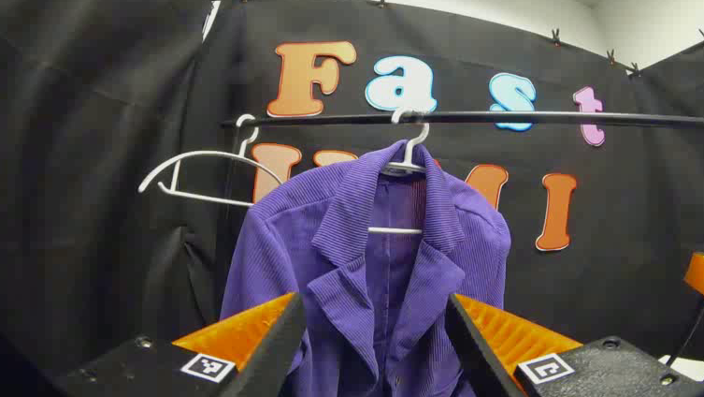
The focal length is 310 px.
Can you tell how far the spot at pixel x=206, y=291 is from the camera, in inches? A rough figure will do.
approx. 35 inches
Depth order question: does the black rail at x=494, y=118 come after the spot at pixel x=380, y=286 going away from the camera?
no
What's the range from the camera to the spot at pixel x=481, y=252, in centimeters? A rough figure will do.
approx. 39 centimeters
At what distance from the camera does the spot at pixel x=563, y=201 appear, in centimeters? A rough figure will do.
approx. 85 centimeters
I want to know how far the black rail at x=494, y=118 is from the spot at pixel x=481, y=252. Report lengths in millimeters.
approx. 210 millimeters
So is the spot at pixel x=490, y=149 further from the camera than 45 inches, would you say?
no
